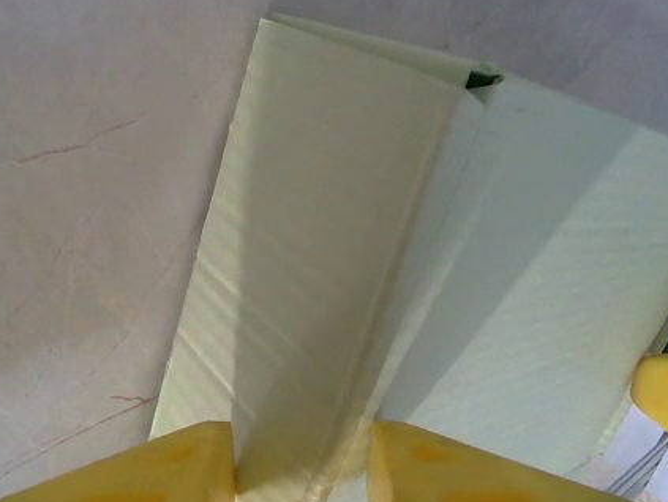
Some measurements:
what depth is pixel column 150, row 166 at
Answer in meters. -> Approx. 0.092 meters.
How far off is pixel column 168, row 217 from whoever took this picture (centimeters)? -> Approx. 9.9 centimeters.
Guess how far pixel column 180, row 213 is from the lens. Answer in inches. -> Approx. 4.0 inches.
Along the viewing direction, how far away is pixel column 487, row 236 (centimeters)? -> Approx. 9.3 centimeters.
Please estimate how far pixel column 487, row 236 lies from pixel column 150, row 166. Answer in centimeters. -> Approx. 5.2 centimeters.
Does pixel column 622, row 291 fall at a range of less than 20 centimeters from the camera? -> Yes.
